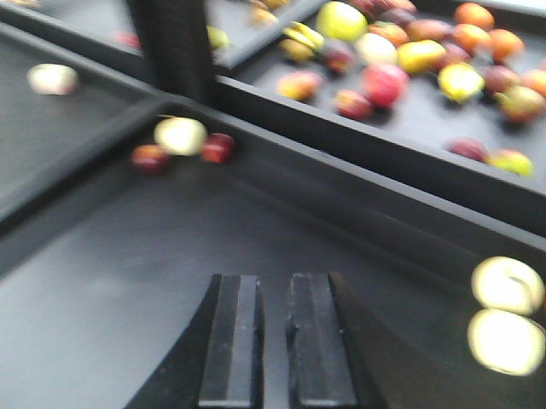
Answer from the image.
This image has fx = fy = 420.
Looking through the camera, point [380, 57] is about 43.2 inches away.
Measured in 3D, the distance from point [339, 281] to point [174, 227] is 27.6 inches.
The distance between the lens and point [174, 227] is 31.8 inches.
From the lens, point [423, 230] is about 29.7 inches away.
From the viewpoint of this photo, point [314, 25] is 53.2 inches away.
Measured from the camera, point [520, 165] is 29.8 inches away.
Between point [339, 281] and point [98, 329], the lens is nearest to point [339, 281].
